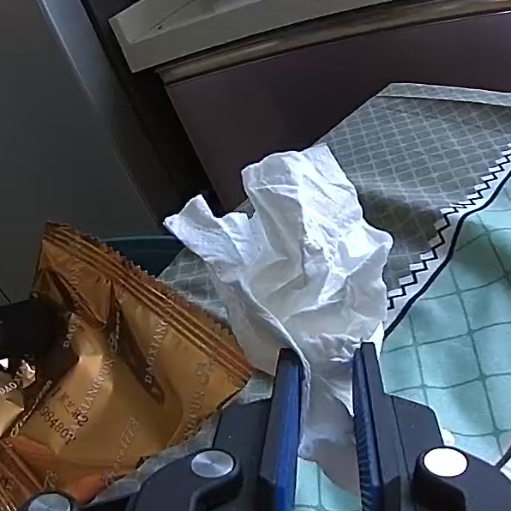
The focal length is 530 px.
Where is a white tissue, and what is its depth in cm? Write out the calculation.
Position in the image: (297, 270)
Opposite edges: (248, 357), (382, 278)
Apparent span = √((382 − 248)² + (357 − 278)²) = 156 px
Actual span ≈ 3.9 cm
Distance from the camera = focal length × actual span ÷ apparent span = 530 × 3.9 ÷ 156 = 13.2 cm
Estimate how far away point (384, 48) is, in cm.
58.5
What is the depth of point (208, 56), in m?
0.647
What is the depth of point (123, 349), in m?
0.161
